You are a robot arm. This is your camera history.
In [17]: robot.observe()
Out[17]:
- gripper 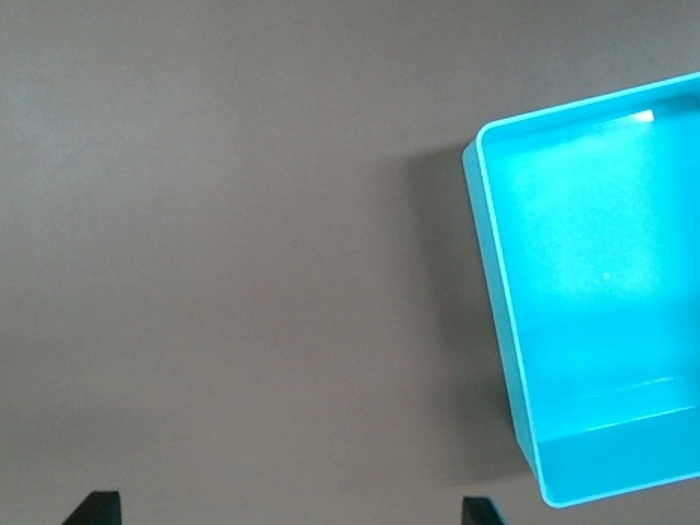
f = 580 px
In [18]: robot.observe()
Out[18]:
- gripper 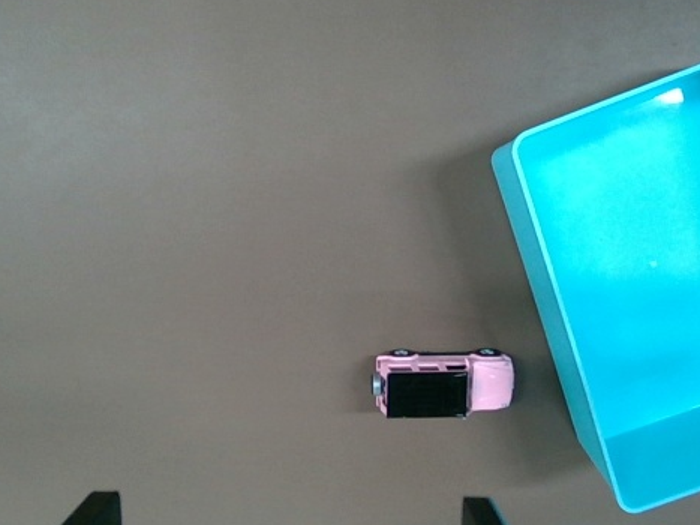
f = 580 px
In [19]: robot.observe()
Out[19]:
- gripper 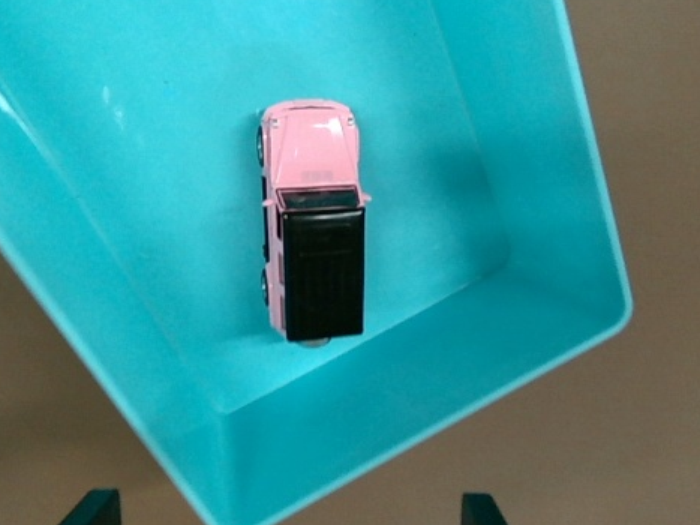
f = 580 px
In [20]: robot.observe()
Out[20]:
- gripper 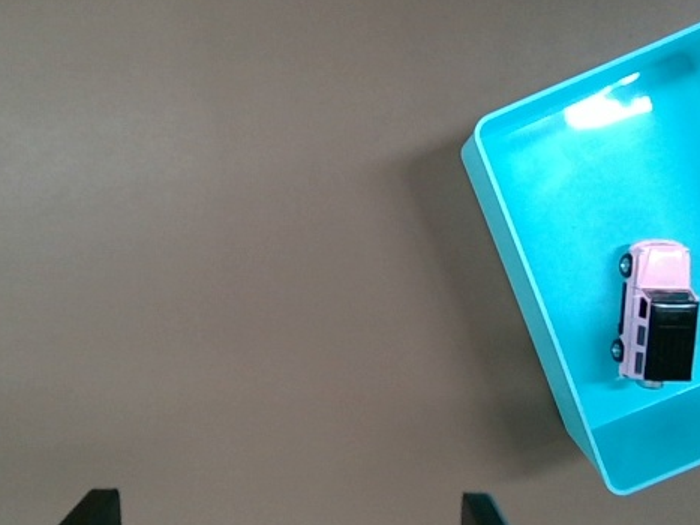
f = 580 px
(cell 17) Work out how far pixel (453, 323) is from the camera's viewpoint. 0.557 metres
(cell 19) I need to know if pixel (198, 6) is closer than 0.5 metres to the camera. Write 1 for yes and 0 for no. 1
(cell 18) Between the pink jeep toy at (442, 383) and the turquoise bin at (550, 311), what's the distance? 0.109 metres
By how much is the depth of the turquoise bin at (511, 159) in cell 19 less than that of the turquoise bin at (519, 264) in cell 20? 0.146 metres
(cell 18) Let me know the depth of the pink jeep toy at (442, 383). 0.501 metres
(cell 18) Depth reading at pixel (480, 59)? 0.508 metres
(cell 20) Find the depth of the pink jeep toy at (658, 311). 0.495 metres
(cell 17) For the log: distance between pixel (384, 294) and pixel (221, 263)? 0.157 metres
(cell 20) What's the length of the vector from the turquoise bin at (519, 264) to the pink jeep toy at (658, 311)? 0.135 metres
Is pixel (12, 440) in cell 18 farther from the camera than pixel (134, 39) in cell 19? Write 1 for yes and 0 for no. 1
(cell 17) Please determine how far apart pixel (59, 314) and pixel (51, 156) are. 0.148 metres
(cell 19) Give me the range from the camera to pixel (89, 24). 0.279 metres
